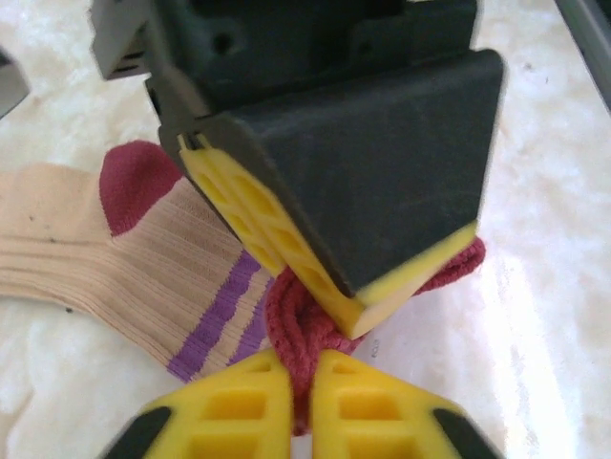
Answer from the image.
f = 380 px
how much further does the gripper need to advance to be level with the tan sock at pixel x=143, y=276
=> 7.1 centimetres
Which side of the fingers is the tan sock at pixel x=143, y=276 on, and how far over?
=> Left: 7.1 centimetres
